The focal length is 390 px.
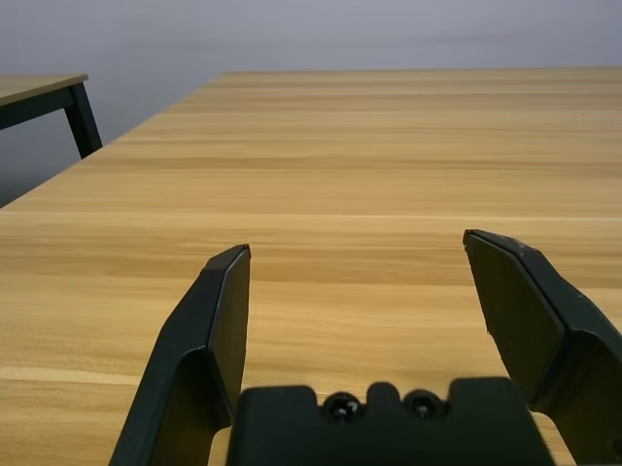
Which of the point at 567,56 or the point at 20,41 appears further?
the point at 20,41

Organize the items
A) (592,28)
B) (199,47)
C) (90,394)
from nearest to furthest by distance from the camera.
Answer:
(90,394) < (592,28) < (199,47)

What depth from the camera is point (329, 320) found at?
18.7 cm

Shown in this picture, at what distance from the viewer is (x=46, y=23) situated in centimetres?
80.1

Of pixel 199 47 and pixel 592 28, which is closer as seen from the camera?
pixel 592 28

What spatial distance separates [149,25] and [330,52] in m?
0.373

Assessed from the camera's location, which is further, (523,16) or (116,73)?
(116,73)

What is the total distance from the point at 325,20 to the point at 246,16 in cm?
15.2

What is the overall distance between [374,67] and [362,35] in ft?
0.202

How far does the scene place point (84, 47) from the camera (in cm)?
81.2

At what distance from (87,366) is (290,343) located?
89 millimetres

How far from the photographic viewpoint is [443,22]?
0.687m

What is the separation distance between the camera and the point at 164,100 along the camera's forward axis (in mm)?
840

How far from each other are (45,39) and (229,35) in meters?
0.414

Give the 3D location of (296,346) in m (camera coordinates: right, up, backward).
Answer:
(-0.006, -0.050, -0.174)

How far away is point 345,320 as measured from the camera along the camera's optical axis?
186 millimetres

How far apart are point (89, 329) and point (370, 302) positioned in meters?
0.139

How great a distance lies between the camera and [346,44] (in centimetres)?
72.9

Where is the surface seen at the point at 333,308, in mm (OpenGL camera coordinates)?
(12, -37, -195)

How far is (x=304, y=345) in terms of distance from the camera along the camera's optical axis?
17.4cm

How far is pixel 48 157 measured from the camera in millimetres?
1005

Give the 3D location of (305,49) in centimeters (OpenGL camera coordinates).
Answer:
(-1.0, 36.4, -74.5)

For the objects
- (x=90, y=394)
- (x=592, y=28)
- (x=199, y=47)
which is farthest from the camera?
(x=199, y=47)
